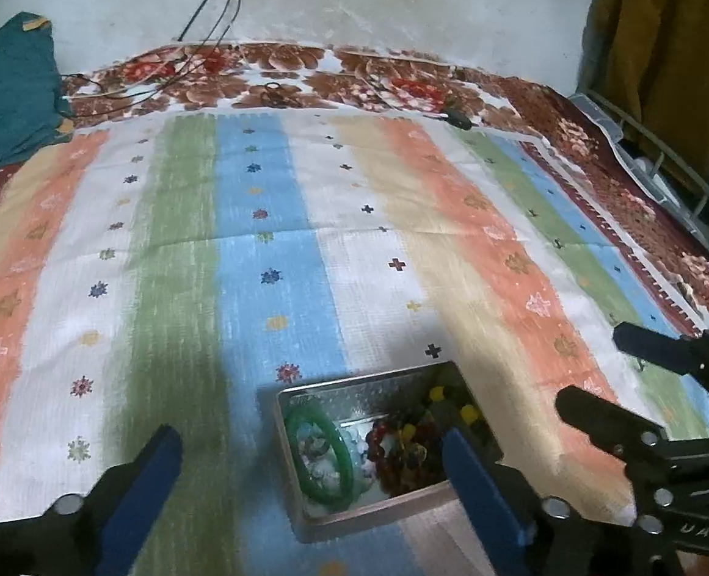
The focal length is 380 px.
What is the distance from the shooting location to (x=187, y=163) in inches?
20.24

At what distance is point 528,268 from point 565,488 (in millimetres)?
305

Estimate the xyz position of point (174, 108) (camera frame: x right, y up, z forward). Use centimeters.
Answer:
(-35.9, 38.8, 65.5)

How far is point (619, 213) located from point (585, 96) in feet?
2.04

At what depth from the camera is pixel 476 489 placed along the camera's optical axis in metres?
0.08

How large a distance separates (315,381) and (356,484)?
0.10 meters

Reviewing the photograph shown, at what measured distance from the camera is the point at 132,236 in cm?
38.9

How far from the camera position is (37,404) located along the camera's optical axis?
0.748ft

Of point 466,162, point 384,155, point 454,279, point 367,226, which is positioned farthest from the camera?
point 466,162

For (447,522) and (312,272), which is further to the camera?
(312,272)

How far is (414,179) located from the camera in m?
0.58

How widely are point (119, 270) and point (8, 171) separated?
1.488 feet

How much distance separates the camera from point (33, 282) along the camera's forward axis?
31.3cm

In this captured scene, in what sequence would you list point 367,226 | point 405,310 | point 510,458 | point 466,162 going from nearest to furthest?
point 510,458 < point 405,310 < point 367,226 < point 466,162

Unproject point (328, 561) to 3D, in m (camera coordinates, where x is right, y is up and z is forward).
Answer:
(-0.013, -0.181, 0.203)

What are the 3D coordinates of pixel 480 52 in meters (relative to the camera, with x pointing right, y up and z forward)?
(0.414, 0.751, 0.976)

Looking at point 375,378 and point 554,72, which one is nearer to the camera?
point 375,378

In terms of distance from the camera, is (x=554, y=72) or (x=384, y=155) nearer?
(x=384, y=155)

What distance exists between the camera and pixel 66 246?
360 mm

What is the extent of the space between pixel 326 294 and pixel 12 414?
1.093ft

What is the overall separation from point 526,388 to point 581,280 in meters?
0.27

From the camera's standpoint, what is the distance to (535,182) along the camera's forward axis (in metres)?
0.72

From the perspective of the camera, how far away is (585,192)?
0.78m
